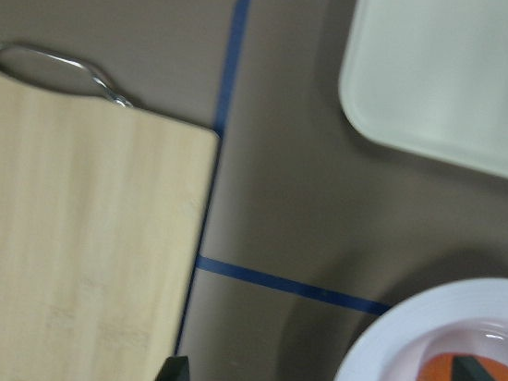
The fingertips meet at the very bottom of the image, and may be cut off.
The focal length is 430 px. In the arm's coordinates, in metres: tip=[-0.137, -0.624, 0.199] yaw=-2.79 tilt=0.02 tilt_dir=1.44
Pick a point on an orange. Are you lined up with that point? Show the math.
Orange: pixel (433, 379)
Spot straight below the gripper: (301, 253)
Offset right in the picture ≈ 0.098 m
Offset up in the picture ≈ -0.091 m
Picture right, in the arm's axes = (cos(yaw), sin(yaw)) = (cos(-2.79), sin(-2.79)) = (-0.939, -0.344)
Picture up, in the arm's axes = (-sin(yaw), cos(yaw)) = (0.344, -0.939)
Move = offset right × picture right + offset up × picture up = 0.098 × (-0.939, -0.344) + (-0.091) × (0.344, -0.939) = (-0.123, 0.052) m
Target = tip + move = (-0.137, -0.624) + (-0.123, 0.052) = (-0.260, -0.572) m
Length of the move = √((-0.123)² + 0.052²) = 0.134 m
Lined up (within 0.02 m)? 0.134 ≥ 0.02, so no
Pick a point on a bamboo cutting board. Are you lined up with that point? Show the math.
Bamboo cutting board: pixel (97, 184)
Spot straight below the gripper: (301, 253)
Offset right in the picture ≈ -0.160 m
Offset up in the picture ≈ 0.061 m
Picture right, in the arm's axes = (cos(yaw), sin(yaw)) = (cos(-2.79), sin(-2.79)) = (-0.939, -0.344)
Picture up, in the arm's axes = (-sin(yaw), cos(yaw)) = (0.344, -0.939)
Move = offset right × picture right + offset up × picture up = -0.160 × (-0.939, -0.344) + 0.061 × (0.344, -0.939) = (0.171, -0.002) m
Target = tip + move = (-0.137, -0.624) + (0.171, -0.002) = (0.034, -0.626) m
Length of the move = √(0.171² + (-0.002)²) = 0.171 m
Lined up (within 0.02 m)? 0.171 ≥ 0.02, so no
